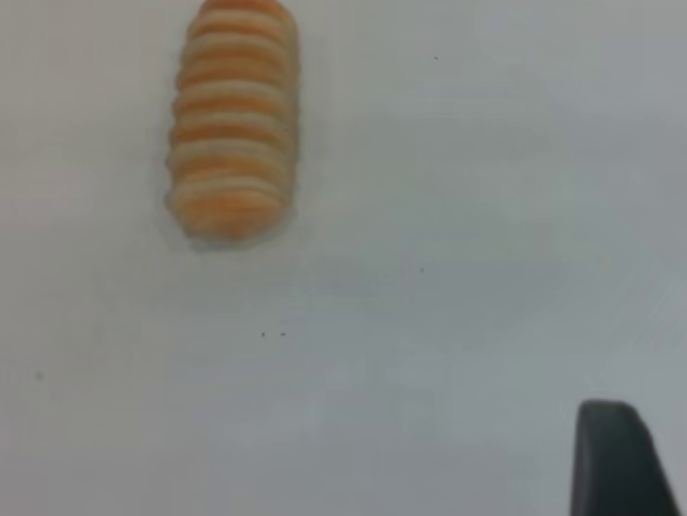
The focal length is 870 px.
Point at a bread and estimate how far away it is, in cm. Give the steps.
Location: (233, 115)
Edges: (173, 115), (298, 118)
Apparent size = sqrt((298 - 173)**2 + (118 - 115)**2) = 125 px
Actual size ~ 6.4 cm
Depth = focal length * actual size / apparent size = 870 * 6.4 / 125 = 44.5 cm
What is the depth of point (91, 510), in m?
0.40
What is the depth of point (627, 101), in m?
0.51
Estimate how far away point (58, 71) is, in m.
0.50
